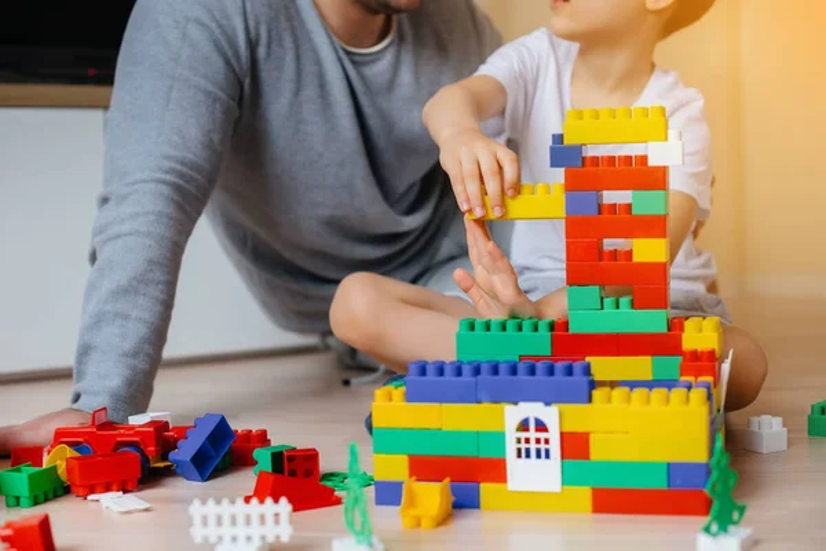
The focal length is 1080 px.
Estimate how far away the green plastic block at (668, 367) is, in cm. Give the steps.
Edge pixels: (652, 367), (680, 367)
True size ≈ 2.3 cm
Size in the image = 680 − 652 = 28 px
Depth = focal length × true size / size in the image = 1080 × 2.3 / 28 = 88.7 cm
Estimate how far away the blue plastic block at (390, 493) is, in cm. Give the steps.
Edge pixels: (374, 493), (402, 493)
True size ≈ 2.2 cm
Size in the image = 402 − 374 = 28 px
Depth = focal length × true size / size in the image = 1080 × 2.2 / 28 = 84.9 cm
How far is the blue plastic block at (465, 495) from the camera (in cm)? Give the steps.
Edge pixels: (451, 492), (479, 492)
True size ≈ 2.2 cm
Size in the image = 479 − 451 = 28 px
Depth = focal length × true size / size in the image = 1080 × 2.2 / 28 = 84.9 cm
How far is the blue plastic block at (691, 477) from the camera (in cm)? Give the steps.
Edge pixels: (668, 475), (708, 475)
True size ≈ 3.0 cm
Size in the image = 708 − 668 = 40 px
Depth = focal length × true size / size in the image = 1080 × 3.0 / 40 = 81.0 cm
